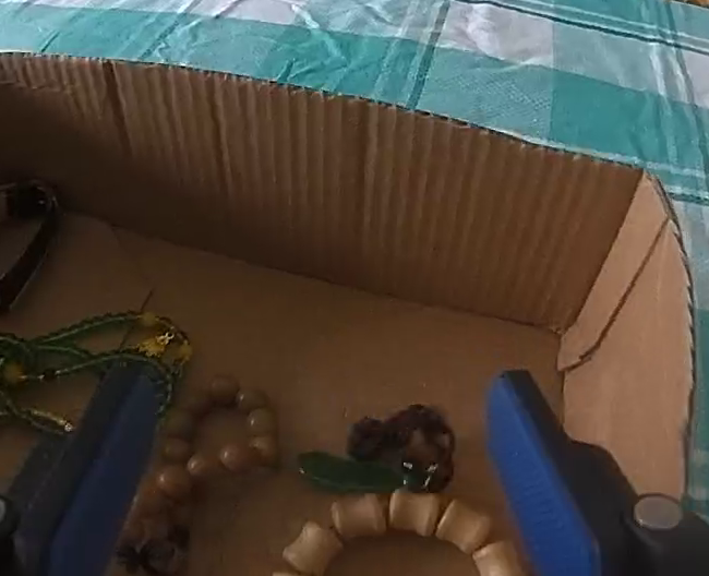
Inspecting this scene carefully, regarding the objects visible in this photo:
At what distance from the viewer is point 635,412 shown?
18.0cm

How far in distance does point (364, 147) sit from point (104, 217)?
142 mm

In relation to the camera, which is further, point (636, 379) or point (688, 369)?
point (636, 379)

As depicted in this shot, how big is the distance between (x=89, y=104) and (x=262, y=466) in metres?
0.153

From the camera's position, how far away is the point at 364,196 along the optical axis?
24.4cm

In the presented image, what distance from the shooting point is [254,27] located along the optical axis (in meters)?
0.426

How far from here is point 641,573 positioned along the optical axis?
0.233 ft

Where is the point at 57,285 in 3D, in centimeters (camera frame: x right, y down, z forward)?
(-13.2, 0.1, 27.8)

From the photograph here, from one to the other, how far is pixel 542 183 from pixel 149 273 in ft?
0.561

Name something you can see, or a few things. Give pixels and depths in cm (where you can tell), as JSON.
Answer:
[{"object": "green pendant", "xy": [347, 472], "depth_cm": 22.6}, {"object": "dark bead bracelet", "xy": [406, 440]}]

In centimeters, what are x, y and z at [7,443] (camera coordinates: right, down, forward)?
(-13.1, 6.3, 22.8)

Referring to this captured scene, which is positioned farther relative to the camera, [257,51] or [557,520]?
[257,51]

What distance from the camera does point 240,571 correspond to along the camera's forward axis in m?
0.207

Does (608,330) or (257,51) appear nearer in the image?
(608,330)

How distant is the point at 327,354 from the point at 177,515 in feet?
0.286

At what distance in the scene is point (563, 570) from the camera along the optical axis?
0.081 m

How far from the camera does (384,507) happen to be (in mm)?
209

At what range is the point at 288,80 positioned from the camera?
1.272ft
